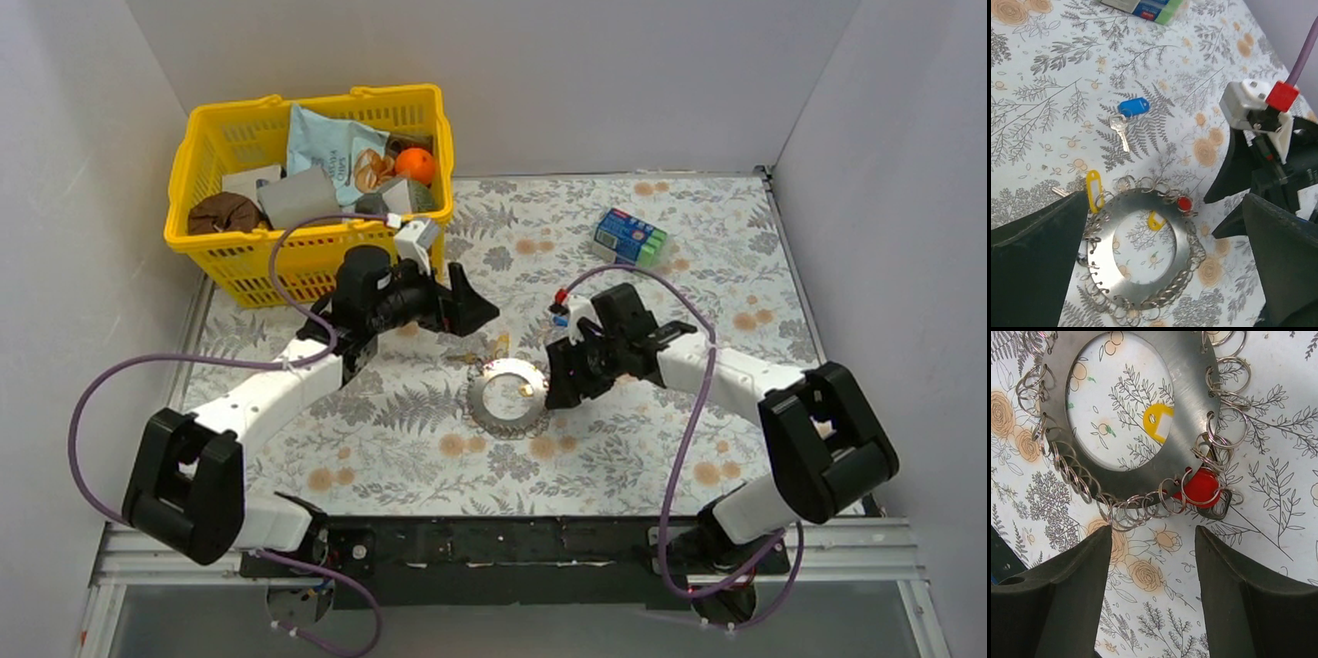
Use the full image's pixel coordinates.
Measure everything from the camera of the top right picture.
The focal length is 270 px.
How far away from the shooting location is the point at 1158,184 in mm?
359

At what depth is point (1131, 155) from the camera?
35.1 cm

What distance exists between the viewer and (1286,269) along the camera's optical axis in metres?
0.094

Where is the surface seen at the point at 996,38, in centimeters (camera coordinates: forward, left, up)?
(30.8, 17.7, 14.0)

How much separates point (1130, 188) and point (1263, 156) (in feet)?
0.540

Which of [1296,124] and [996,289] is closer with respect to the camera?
[996,289]

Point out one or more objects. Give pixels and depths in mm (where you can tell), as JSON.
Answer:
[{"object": "blue-green packet", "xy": [1148, 6]}, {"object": "blue key", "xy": [1133, 107], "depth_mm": 369}]

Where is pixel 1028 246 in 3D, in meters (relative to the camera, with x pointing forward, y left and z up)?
(0.090, 0.042, -0.027)

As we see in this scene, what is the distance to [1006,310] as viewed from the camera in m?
0.078

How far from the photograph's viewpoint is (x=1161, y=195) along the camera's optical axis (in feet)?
1.160

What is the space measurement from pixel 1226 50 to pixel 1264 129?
14.27 inches

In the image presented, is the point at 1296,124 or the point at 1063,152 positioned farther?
the point at 1063,152

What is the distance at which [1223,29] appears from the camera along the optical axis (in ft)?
1.753

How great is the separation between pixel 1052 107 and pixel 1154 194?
6.37 inches

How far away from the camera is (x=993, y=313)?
74mm

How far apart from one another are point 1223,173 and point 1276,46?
1.591ft

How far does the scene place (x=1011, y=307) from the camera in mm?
80
